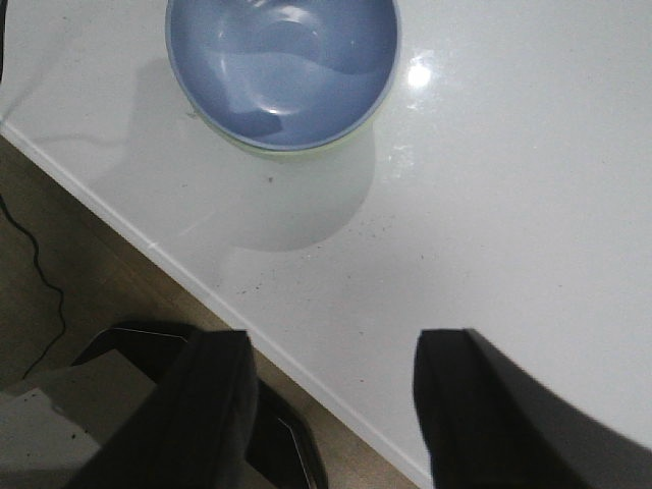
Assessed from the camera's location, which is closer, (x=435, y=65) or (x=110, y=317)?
(x=435, y=65)

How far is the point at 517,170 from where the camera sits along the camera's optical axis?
35.4 cm

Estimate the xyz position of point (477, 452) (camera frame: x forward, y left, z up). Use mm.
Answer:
(78, -24, -34)

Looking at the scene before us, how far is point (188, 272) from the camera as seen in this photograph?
1.110ft

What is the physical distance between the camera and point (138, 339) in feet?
3.307

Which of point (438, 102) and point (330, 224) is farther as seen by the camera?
point (438, 102)

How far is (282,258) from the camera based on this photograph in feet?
1.116

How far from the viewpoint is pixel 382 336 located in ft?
1.070

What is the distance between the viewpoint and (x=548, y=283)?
0.334 meters

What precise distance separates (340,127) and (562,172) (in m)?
0.160

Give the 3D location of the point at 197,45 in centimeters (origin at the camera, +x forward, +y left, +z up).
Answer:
(32.1, 8.0, 11.9)

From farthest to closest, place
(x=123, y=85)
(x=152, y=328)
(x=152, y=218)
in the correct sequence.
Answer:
(x=152, y=328), (x=123, y=85), (x=152, y=218)

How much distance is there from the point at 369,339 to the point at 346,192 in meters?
0.102

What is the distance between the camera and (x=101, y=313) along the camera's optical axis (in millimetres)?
1089

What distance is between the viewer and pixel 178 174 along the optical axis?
0.356m

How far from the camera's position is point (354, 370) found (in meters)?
0.321

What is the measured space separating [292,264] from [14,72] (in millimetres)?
256

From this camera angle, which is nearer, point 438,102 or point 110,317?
point 438,102

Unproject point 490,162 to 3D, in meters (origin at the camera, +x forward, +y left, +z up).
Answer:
(0.356, -0.119, 0.050)

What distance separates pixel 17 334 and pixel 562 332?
43.88 inches

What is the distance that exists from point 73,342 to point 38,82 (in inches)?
33.09

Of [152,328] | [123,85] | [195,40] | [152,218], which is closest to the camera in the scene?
[195,40]

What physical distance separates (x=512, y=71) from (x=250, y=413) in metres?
0.349
